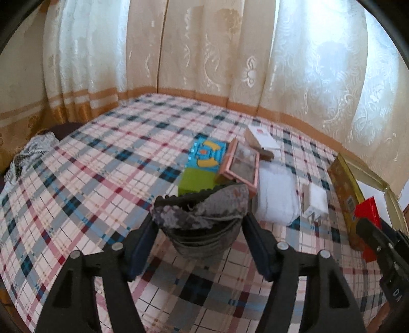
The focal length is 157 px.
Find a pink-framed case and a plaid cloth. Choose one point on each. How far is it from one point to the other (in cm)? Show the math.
Pink-framed case: at (241, 166), depth: about 15.8 cm
Plaid cloth: at (89, 179), depth: about 17.4 cm
Gap in the image plane: about 19.3 cm
Depth gap = 17.4 - 15.8 = 1.6 cm
Total distance = sqrt(gap in the image plane^2 + depth gap^2) = sqrt(19.3^2 + 1.6^2) = 19.4 cm
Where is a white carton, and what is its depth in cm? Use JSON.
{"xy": [260, 135], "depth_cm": 25.7}
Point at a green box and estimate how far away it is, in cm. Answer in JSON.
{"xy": [195, 180], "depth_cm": 15.3}
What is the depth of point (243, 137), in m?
0.295
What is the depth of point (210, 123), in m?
0.321
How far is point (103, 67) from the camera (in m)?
0.389
